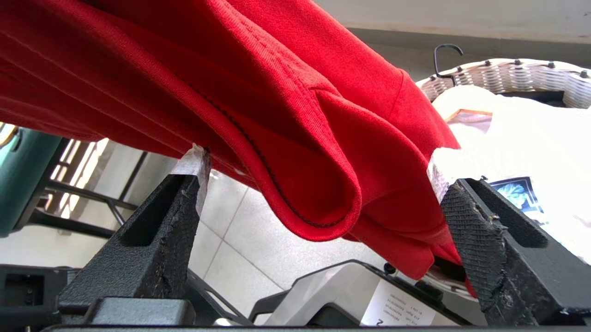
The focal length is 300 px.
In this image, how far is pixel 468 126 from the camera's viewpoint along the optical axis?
1.591 feet

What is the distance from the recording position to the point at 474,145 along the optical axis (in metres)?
0.465

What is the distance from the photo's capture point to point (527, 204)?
0.394 meters

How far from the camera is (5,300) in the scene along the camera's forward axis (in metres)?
0.366

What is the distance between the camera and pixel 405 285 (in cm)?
55.7

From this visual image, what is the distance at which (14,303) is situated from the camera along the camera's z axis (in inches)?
14.58

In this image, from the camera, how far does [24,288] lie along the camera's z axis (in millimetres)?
387

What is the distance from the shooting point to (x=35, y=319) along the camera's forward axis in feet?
1.235

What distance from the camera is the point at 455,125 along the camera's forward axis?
0.491 meters
